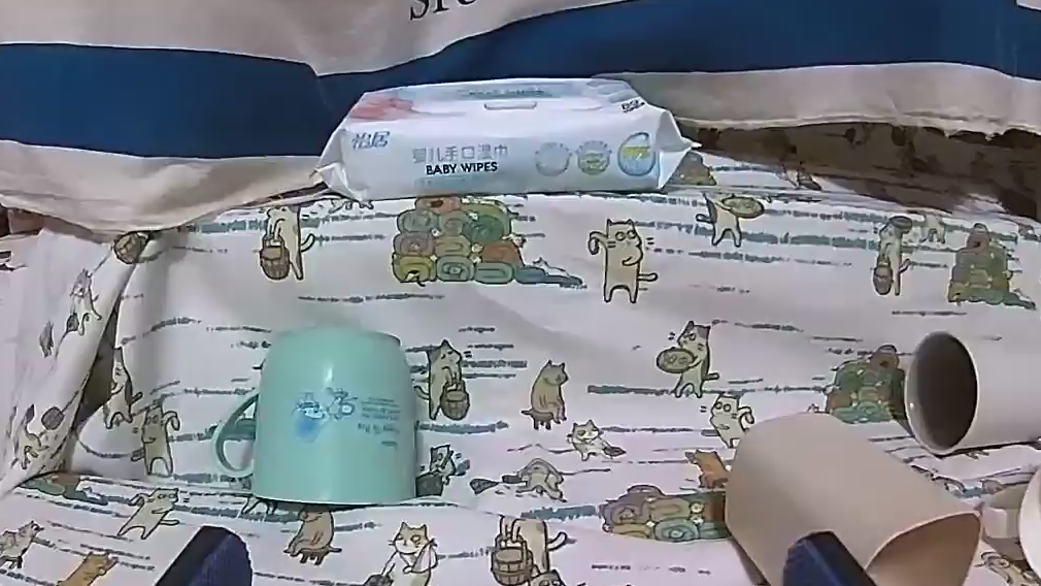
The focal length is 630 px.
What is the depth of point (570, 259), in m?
0.370
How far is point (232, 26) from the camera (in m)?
0.316
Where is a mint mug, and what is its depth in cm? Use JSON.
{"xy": [332, 419], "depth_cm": 30.0}
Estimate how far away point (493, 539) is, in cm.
27.6
